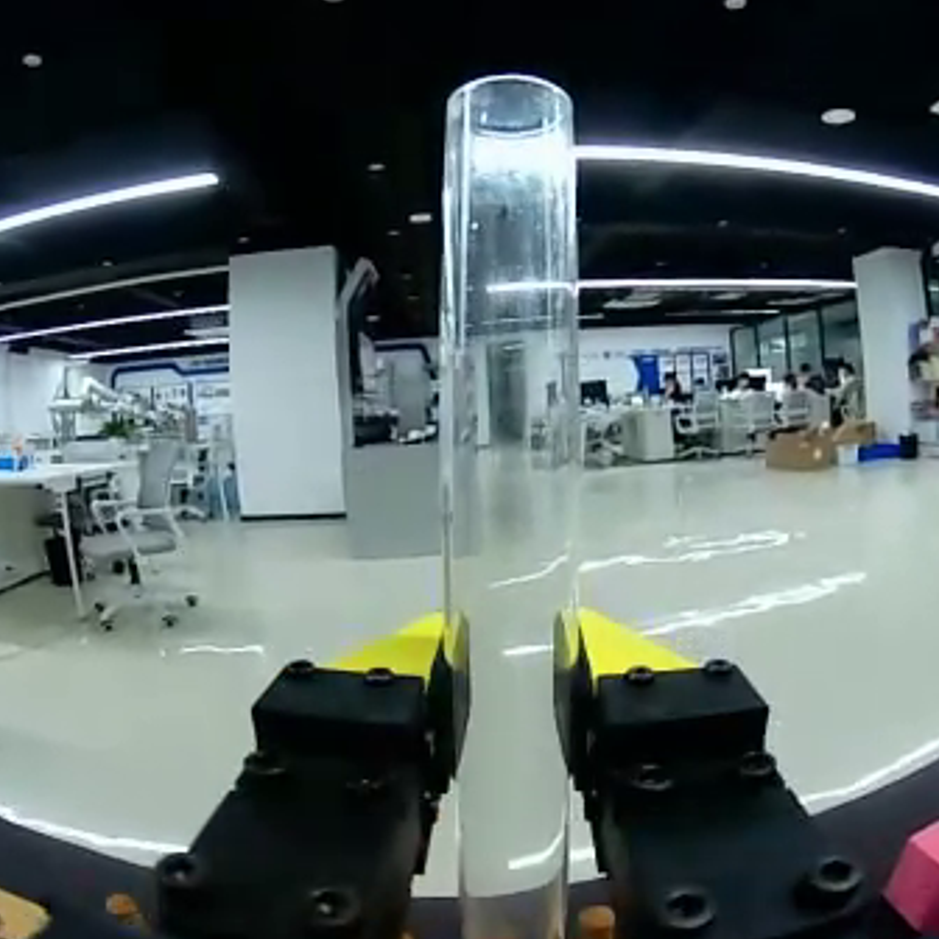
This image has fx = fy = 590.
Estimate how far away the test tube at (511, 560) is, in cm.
10.5
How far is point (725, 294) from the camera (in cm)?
579.2
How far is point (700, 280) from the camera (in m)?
5.536
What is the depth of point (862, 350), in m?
5.683
